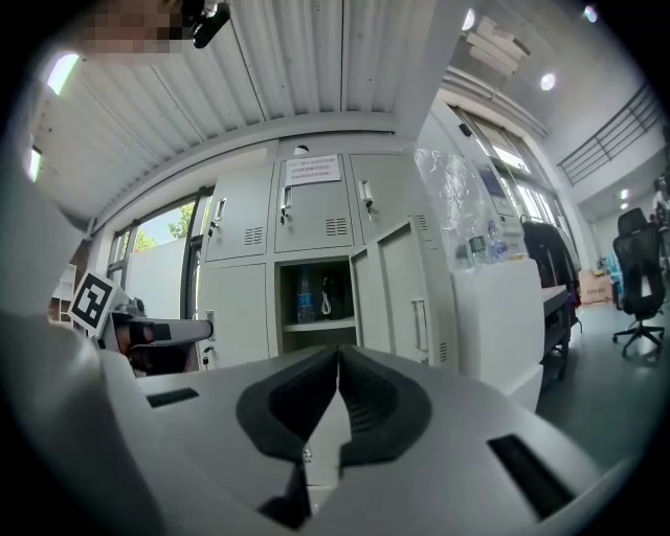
I'm trying to figure out if the door at x=403, y=293 or the spot at pixel x=439, y=326 is closer to the camera. Which?
the door at x=403, y=293
I'm trying to figure out if the spot at pixel x=308, y=337 or the spot at pixel x=275, y=264 is closer to the camera. Which?
the spot at pixel x=275, y=264
I'm trying to figure out if the spot at pixel x=473, y=216 or the spot at pixel x=430, y=314 is closer to the camera. Which?
the spot at pixel x=430, y=314
I'm trying to figure out if the spot at pixel x=340, y=182 or the spot at pixel x=265, y=355 is closer to the camera. Which?
the spot at pixel x=265, y=355
What's the straight distance from the spot at pixel x=275, y=264 over to the door at x=403, y=293 (centimeters)?
39.0 cm
